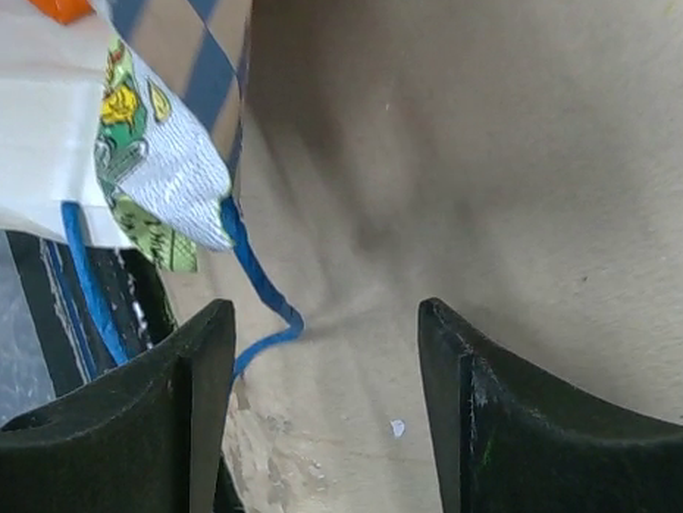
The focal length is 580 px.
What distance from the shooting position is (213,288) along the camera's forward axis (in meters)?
0.224

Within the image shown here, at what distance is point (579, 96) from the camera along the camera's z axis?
0.126 m

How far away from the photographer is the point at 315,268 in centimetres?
18.7

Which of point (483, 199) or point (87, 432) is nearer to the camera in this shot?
point (87, 432)

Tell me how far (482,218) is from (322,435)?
9.7cm

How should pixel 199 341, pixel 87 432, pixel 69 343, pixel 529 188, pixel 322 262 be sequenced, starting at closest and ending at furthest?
pixel 87 432 < pixel 199 341 < pixel 529 188 < pixel 322 262 < pixel 69 343

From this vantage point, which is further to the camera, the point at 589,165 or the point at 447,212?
the point at 447,212

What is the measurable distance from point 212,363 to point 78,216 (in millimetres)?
74

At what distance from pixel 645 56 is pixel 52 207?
15.5 centimetres

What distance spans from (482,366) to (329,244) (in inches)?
3.57

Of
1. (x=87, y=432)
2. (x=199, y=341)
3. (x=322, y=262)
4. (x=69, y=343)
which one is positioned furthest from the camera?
(x=69, y=343)

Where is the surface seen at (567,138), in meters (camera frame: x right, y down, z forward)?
(0.051, -0.026, 0.129)

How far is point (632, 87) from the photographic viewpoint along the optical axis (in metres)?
0.119

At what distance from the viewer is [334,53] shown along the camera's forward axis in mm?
168

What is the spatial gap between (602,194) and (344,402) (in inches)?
4.05

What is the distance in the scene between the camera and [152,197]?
4.72 inches

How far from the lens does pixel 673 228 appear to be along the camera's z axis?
11.8 cm

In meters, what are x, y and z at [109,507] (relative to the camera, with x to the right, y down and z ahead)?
(-0.026, 0.029, 0.065)

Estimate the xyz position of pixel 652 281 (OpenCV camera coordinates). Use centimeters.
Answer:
(6.6, 0.5, 12.2)

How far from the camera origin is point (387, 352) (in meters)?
0.173

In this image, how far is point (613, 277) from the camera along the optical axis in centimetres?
12.7

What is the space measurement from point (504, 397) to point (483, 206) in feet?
0.230

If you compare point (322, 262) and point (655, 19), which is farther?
point (322, 262)
